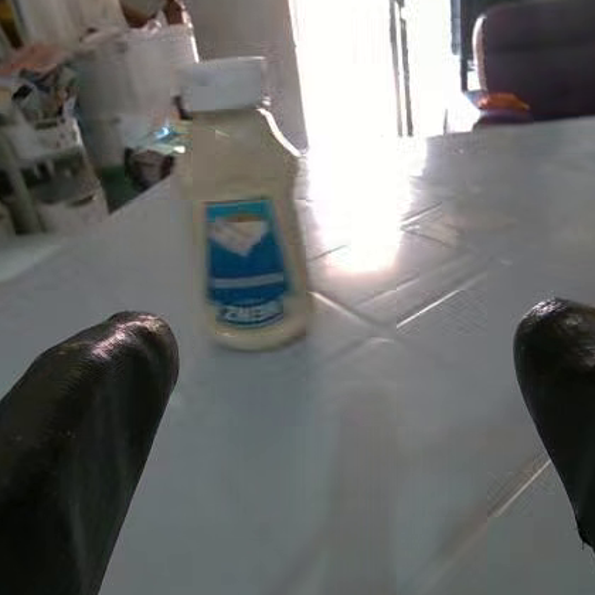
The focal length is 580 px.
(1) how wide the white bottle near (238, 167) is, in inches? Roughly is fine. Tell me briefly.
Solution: The span of the white bottle near (238, 167) from edge to edge is 2 inches.
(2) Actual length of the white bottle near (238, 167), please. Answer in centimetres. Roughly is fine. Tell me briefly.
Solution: A ruler laid along the white bottle near (238, 167) would read about 14 centimetres.
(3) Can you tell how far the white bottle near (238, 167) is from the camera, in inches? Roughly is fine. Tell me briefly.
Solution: The white bottle near (238, 167) lies at roughly 11 inches from the camera.
